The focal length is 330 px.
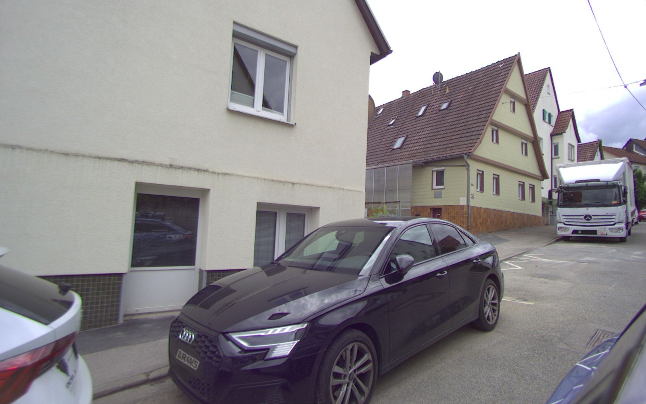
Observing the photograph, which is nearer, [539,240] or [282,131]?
[282,131]

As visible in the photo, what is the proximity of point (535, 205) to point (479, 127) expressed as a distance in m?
7.89

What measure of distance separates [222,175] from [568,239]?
52.7 ft

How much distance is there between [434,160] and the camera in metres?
19.0

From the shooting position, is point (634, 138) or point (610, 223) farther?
point (634, 138)

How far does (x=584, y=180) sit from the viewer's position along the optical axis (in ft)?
47.1

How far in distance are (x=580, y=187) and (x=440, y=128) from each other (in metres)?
7.84

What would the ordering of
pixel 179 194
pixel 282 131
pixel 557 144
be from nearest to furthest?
pixel 179 194 → pixel 282 131 → pixel 557 144

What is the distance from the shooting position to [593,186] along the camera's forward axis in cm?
1502

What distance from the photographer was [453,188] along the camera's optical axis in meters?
18.1

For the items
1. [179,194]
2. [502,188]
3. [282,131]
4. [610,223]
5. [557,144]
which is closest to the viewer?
[179,194]

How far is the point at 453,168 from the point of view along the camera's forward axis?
18179 mm

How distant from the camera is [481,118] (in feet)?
61.3

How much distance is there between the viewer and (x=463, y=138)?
18606 millimetres

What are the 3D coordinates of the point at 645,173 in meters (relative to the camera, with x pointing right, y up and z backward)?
(33.58, 2.44, -34.31)

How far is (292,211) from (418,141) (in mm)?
17103

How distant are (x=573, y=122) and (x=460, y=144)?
796 inches

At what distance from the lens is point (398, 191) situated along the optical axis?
1939 cm

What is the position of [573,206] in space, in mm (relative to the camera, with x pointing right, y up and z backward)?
(10933, -350, -14353)

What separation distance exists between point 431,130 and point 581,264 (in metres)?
13.9

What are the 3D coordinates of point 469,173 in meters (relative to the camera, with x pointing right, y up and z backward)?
(7.92, 1.25, -17.53)

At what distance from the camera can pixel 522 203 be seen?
20935 mm
